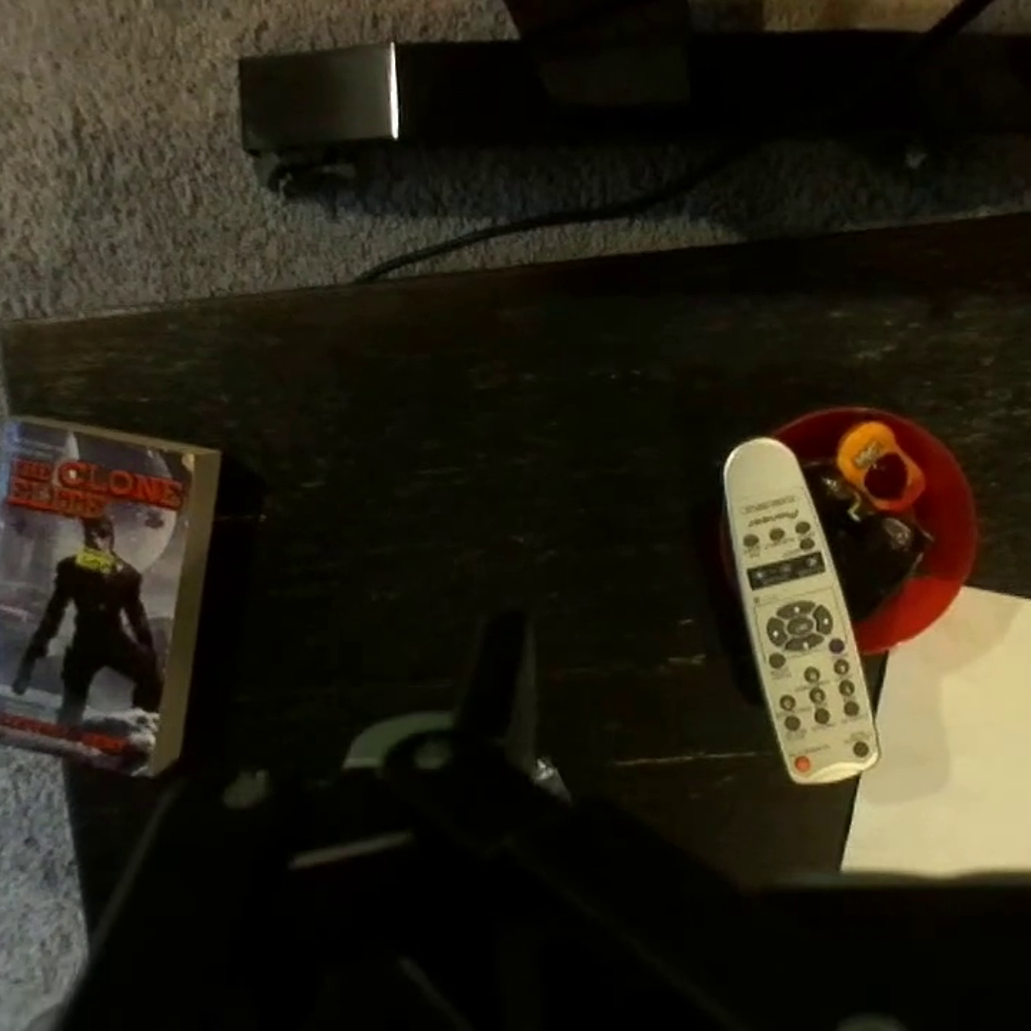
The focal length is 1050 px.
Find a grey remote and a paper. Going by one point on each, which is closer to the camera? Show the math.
Grey remote: pixel (808, 663), depth ≈ 48.6 cm
Paper: pixel (998, 792), depth ≈ 54.9 cm
Compare the depths: 48.6 < 54.9
Closer: grey remote
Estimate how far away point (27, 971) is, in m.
1.069
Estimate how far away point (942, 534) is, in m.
0.496
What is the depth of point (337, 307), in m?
0.549
